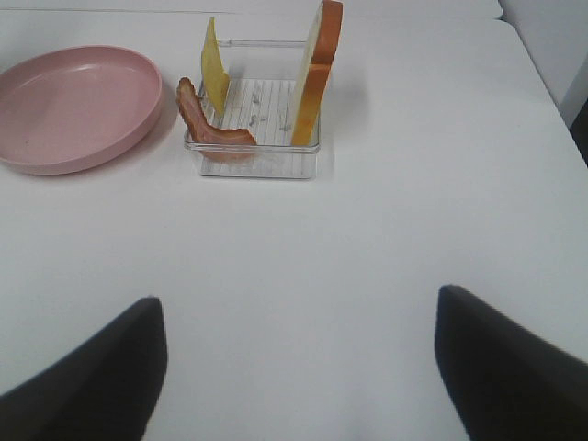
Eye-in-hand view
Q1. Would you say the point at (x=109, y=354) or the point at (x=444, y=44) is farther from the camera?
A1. point at (x=444, y=44)

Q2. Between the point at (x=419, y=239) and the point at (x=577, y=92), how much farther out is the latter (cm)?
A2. 11.0

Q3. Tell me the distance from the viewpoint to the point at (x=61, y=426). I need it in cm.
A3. 6.8

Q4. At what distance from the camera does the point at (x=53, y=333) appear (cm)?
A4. 36.4

